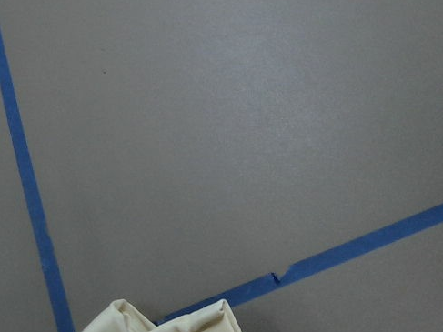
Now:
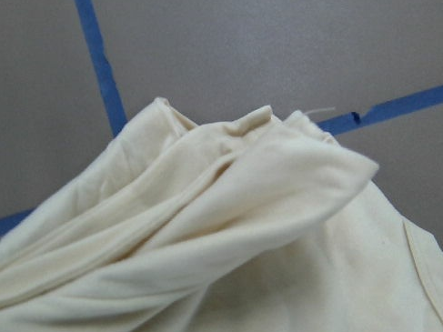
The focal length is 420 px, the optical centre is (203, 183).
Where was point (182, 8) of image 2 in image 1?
[115, 181]
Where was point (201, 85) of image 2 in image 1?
[133, 255]
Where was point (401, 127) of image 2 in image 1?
[319, 285]
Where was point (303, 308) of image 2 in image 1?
out of view
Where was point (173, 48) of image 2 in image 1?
[107, 220]
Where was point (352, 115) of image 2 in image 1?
[272, 275]
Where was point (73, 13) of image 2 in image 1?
[19, 193]
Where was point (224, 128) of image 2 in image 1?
moved
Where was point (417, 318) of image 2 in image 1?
out of view
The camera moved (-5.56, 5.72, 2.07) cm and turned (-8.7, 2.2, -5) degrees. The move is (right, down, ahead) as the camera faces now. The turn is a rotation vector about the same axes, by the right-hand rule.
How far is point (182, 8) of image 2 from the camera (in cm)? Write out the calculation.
In image 1: (115, 181)
Lens distortion: small
With the camera's turn undone = (115, 181) rotated by (8.7, -2.2, 5) degrees = (100, 108)
Disparity in y = 108 − 8 = 100 px
Pixels from centre = 108 − 183 = -75 px
Depth = (focal length × move down − pixels from centre × move ahead) / disparity = (420 × 5.72 − (-75) × 2.07) / 100 = (2402.4 − (-155.25)) / 100 = 2557.65 / 100 = 25.6 cm
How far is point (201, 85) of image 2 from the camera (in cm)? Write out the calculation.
In image 1: (133, 255)
Lens distortion: small
With the camera's turn undone = (133, 255) rotated by (8.7, -2.2, 5) degrees = (114, 184)
Disparity in y = 184 − 85 = 99 px
Pixels from centre = 184 − 183 = 1 px
Depth = (focal length × move down − pixels from centre × move ahead) / disparity = (420 × 5.72 − 1 × 2.07) / 99 = (2402.4 − 2.07) / 99 = 2400.33 / 99 = 24.2 cm
